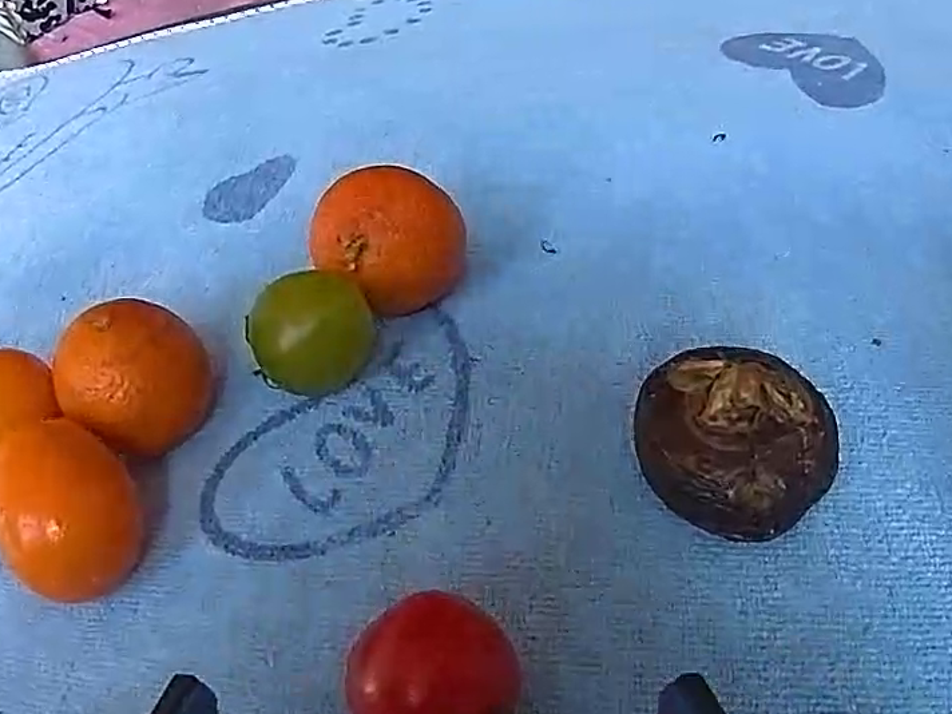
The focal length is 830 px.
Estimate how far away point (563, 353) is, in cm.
19.1
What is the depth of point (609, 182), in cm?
23.1
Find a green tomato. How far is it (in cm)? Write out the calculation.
Location: (310, 332)
Edge pixels: (282, 276), (339, 389)
Size in the image = sqrt((339 - 282)^2 + (389 - 276)^2) = 127 px
True size: about 3.0 cm
Depth = focal length * true size / size in the image = 830 * 3.0 / 127 = 19.6 cm
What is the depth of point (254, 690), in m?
0.153
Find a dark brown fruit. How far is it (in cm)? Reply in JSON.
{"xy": [736, 441], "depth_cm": 14.1}
